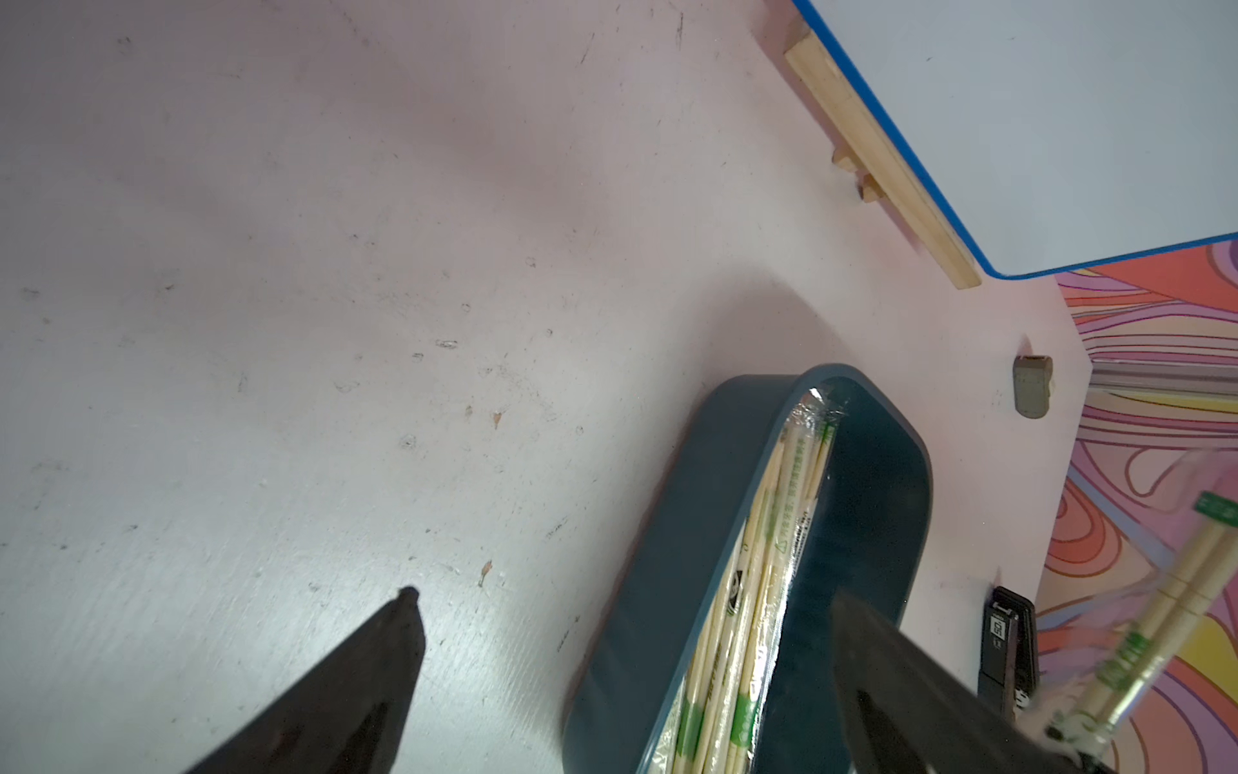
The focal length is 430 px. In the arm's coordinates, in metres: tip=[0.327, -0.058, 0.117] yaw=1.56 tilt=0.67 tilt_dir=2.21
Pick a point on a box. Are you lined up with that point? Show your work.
Box: at (675, 569)
Spot straight below the gripper: (489, 491)
Gap right in the picture: about 0.069 m
Gap up in the picture: about -0.035 m
Picture right, in the arm's axes = (cos(yaw), sin(yaw)) = (cos(1.56), sin(1.56)) = (0.011, 1.000)
Picture up, in the arm's axes = (-sin(yaw), cos(yaw)) = (-1.000, 0.011)
Move = gap right * picture right + gap up * picture up = 0.069 * (0.011, 1.000) + (-0.035) * (-1.000, 0.011) = (0.036, 0.069) m
Goal = tip + move = (0.327, -0.058) + (0.036, 0.069) = (0.363, 0.011) m
Distance to move = sqrt(0.036^2 + 0.069^2) = 0.078 m
Lined up (within 0.02 m)? 0.078 >= 0.02, so no
